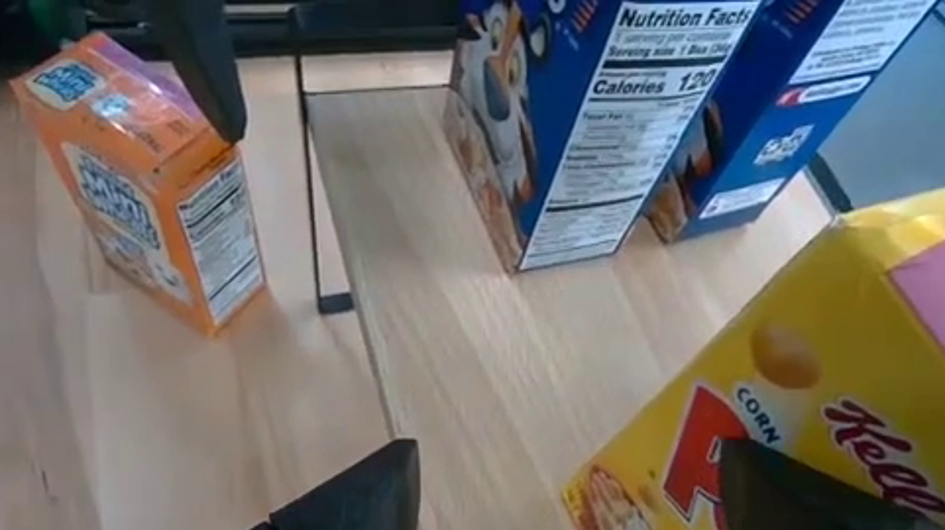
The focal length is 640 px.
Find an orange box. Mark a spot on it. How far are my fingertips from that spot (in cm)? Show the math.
Where the fingertips would meet: at (578, 462), depth ≈ 10.9 cm
Orange box: at (142, 177), depth ≈ 24.0 cm
Ahead = object depth - fingertip depth = 24.0 - 10.9 = 13.1 cm
Right of the fingertips ≈ -15.3 cm
Down from the fingertips ≈ -8.6 cm
Distance = √(ahead² + right² + down²) = √(13.1² + (-15.3)² + (-8.6)²) = 21.9 cm
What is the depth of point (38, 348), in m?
0.312
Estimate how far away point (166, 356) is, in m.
0.325
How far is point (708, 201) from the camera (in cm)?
21.2
